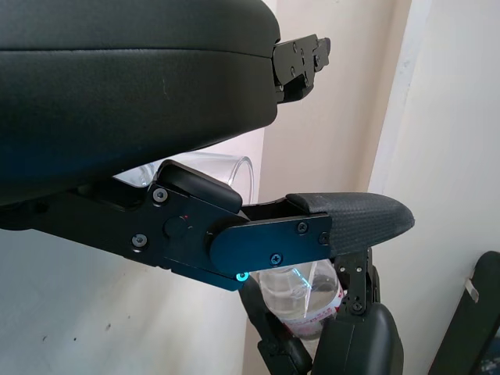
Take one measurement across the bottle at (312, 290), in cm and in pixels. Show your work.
Real size ≈ 5.2 cm
Opposite edges: (280, 320), (334, 271)
Size in the image = √((334 − 280)² + (320 − 271)²) = 73 px
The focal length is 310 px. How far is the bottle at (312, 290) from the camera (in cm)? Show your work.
Distance = focal length × real size ÷ size in the image = 310 × 5.2 ÷ 73 = 22.1 cm
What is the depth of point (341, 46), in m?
0.54
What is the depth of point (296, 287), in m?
0.20
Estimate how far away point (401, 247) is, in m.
0.68
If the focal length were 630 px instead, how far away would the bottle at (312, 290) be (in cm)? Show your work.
Distance = focal length × real size ÷ size in the image = 630 × 5.2 ÷ 73 = 44.9 cm
